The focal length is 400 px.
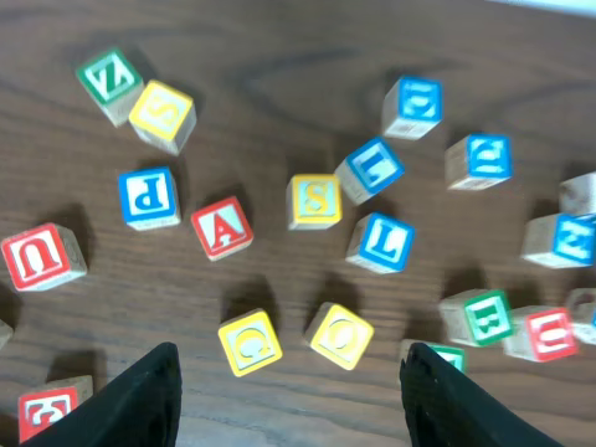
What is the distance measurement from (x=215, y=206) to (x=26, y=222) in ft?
0.41

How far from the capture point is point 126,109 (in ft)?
0.84

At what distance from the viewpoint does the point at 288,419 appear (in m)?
0.26

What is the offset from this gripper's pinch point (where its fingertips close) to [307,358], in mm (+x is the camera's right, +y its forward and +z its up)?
(9, 170, -55)

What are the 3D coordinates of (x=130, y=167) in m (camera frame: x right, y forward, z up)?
(-0.112, 0.267, 0.038)

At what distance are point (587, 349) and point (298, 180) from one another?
24.9 centimetres

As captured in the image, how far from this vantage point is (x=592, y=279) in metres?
0.31

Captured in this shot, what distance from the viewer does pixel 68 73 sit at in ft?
0.89

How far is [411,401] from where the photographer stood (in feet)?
0.30

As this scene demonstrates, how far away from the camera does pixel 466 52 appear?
325 mm

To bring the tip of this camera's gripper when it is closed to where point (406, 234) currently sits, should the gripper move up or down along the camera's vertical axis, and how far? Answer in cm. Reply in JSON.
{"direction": "up", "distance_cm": 2.7}

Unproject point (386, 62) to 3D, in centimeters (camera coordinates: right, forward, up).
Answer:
(6.8, 31.1, 12.4)

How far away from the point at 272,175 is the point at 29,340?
0.605 ft

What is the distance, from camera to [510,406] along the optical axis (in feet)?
0.93

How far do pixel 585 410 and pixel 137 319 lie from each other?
0.32 m

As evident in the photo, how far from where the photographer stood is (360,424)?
0.26 meters

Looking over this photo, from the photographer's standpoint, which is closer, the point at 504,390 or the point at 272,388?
the point at 272,388

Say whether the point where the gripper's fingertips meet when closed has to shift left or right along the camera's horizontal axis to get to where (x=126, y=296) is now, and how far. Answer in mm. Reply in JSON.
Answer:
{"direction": "left", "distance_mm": 106}

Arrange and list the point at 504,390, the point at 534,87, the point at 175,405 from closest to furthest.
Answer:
the point at 175,405, the point at 504,390, the point at 534,87

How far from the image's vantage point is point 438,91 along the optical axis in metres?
0.28

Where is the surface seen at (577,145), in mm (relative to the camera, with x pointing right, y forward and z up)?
(225, 327, 63)

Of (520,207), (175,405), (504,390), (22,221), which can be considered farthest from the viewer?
(520,207)

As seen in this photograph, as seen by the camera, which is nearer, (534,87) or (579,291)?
(579,291)

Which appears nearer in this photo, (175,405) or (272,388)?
(175,405)

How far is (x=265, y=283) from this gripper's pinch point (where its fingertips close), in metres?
0.17

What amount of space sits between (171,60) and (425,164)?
7.81 inches

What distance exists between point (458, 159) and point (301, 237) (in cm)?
12.4
